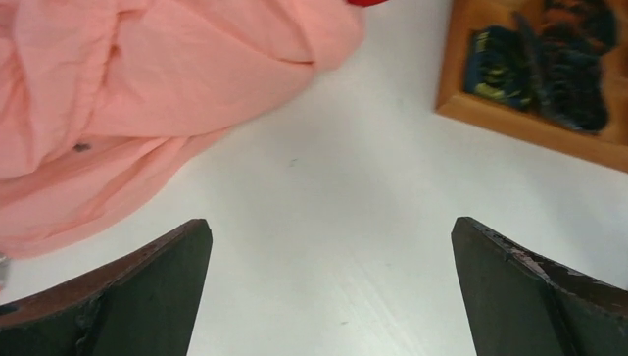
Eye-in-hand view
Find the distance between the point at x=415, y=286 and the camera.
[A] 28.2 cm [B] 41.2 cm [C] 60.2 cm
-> [B]
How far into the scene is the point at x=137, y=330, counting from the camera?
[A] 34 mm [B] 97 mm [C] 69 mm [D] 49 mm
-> [B]
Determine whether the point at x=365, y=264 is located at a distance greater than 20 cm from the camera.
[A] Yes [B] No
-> [A]
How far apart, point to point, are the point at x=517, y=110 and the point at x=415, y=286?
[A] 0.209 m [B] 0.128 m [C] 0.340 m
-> [A]
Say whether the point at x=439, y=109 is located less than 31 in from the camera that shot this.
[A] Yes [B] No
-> [A]
